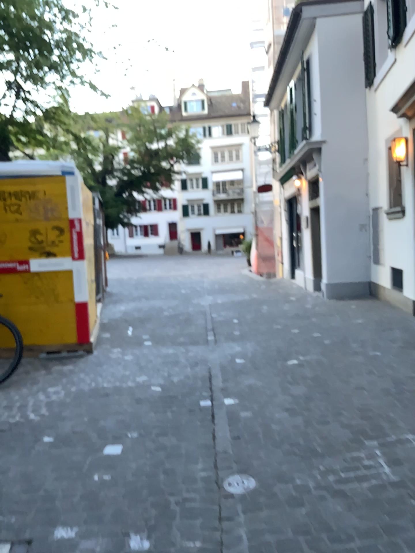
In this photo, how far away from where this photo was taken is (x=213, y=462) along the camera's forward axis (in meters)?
2.80

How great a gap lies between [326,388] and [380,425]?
853mm

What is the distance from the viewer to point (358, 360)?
4.61m

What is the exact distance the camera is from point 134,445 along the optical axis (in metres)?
3.10

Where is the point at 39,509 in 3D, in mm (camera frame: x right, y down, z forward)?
(-846, 1209, 2354)

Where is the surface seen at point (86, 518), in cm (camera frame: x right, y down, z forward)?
(-58, 120, 226)

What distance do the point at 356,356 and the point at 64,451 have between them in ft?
9.92

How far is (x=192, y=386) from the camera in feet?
14.2

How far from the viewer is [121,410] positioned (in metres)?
3.79

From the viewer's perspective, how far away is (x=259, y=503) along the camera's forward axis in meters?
2.32

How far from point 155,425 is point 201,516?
48.7 inches

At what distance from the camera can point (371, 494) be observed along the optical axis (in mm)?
2293

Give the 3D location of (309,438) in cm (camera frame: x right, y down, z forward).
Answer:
(66, 108, 298)

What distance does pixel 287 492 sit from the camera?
239cm

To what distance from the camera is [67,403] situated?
13.1 feet
